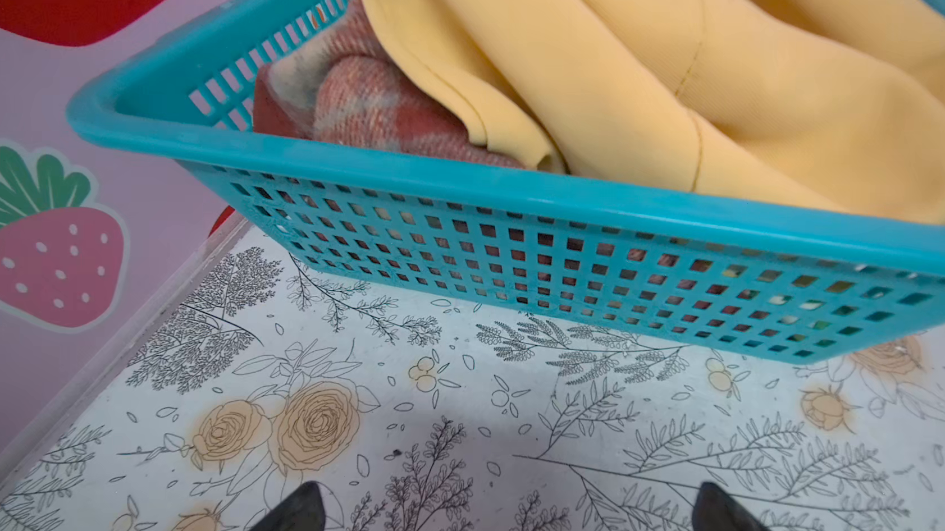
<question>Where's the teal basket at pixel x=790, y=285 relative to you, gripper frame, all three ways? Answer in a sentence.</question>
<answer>To touch the teal basket at pixel x=790, y=285, the robot must shift its gripper 9.2 cm to the right, 3.2 cm up and 4.7 cm forward.</answer>
